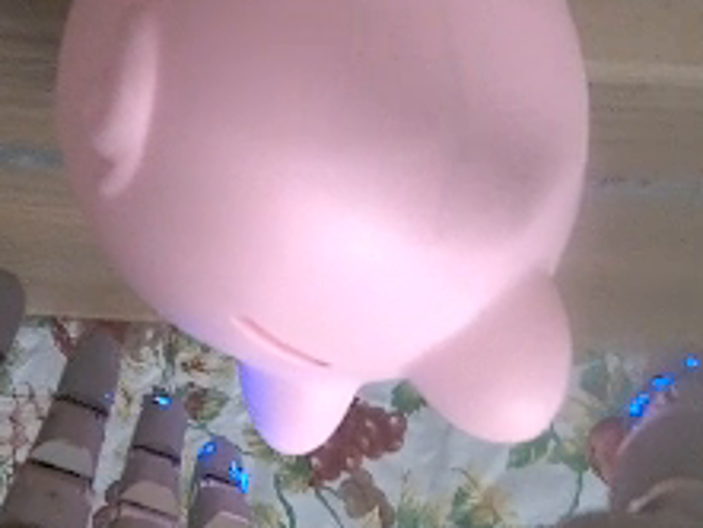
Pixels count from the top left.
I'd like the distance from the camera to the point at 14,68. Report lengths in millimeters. About 259 mm from the camera.
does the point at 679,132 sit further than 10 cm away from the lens yep
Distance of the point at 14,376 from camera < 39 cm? nope
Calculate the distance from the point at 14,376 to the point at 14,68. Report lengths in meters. They're about 0.338 m apart.
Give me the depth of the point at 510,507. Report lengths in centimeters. The point at 510,507 sits about 55.3 cm away.
